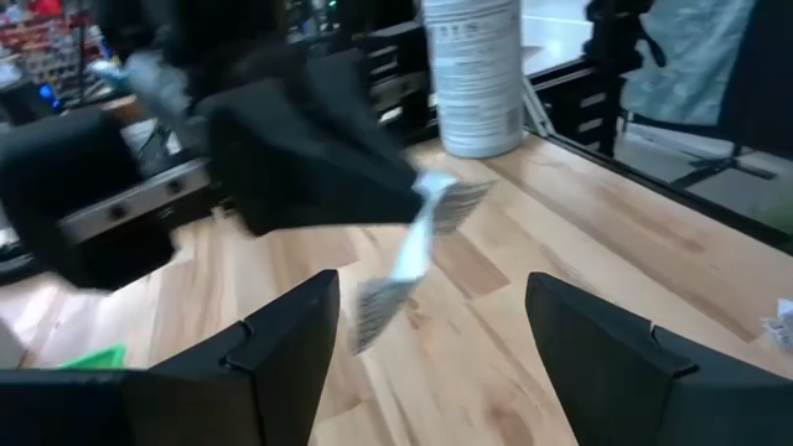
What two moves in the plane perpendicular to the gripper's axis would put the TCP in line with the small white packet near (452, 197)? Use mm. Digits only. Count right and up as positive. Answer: +6, +23
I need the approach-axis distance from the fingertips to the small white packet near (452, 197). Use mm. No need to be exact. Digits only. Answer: 19
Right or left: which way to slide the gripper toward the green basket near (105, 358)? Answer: left
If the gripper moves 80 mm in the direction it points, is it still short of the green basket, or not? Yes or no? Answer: Yes.
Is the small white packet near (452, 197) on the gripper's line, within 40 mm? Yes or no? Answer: Yes.
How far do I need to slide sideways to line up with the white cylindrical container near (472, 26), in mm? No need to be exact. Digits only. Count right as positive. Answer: +67
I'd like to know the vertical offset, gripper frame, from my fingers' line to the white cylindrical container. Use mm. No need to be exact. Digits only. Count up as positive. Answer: +111
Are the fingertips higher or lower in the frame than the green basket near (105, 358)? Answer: Higher.
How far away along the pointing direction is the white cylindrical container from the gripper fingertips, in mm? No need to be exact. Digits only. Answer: 378
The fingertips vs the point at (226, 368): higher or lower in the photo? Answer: Higher.
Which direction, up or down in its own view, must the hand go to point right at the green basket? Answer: down
